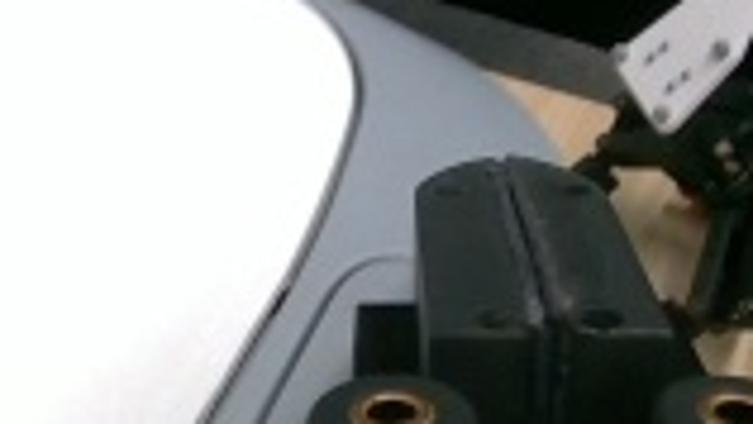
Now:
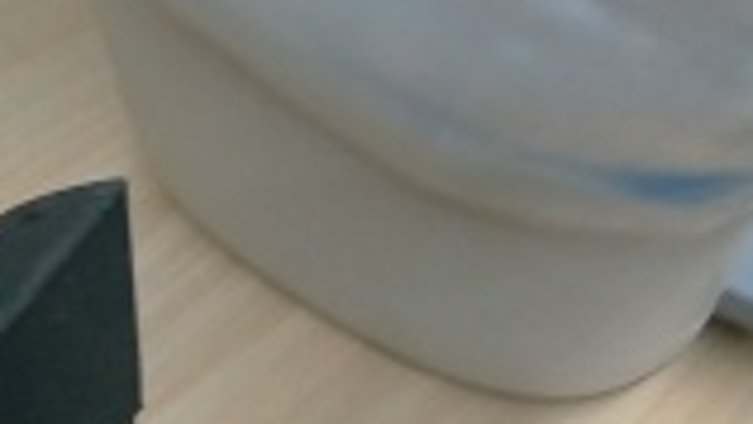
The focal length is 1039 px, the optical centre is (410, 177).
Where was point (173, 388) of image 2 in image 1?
out of view
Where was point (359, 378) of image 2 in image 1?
out of view
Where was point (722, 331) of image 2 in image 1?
out of view
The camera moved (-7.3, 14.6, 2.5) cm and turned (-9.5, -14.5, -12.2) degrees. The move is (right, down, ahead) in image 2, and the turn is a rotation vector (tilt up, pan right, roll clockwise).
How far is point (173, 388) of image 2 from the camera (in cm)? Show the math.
Match in image 1: out of view, so can't triangulate
Estimated depth ~ 25.4 cm
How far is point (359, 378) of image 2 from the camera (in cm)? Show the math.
Match in image 1: out of view, so can't triangulate
Estimated depth ~ 25.7 cm
